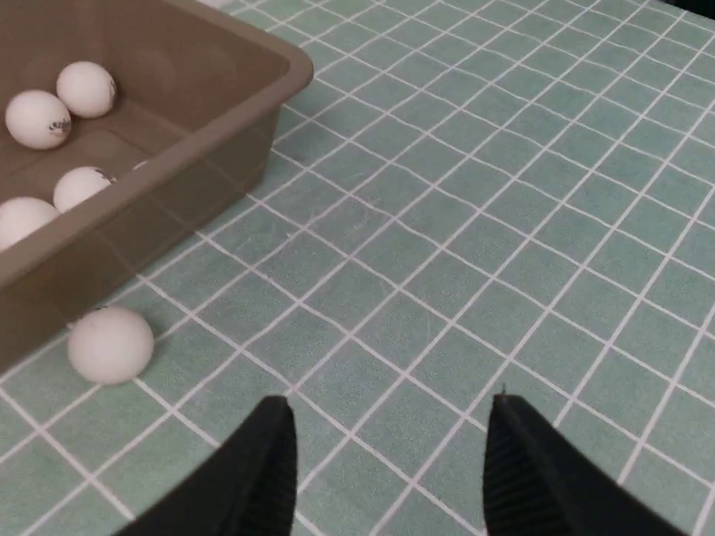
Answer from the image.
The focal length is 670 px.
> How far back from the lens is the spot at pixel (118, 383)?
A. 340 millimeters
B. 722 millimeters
A
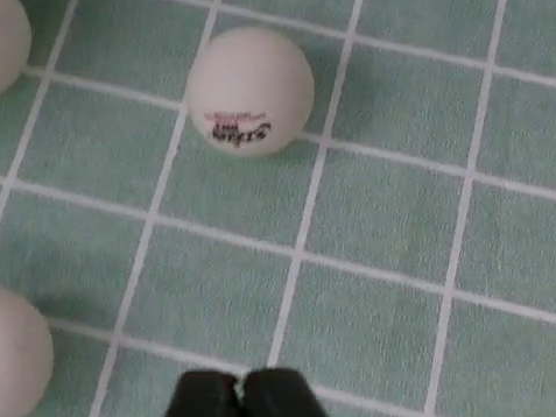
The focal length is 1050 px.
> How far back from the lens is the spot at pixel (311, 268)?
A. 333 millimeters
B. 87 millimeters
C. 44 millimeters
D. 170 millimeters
A
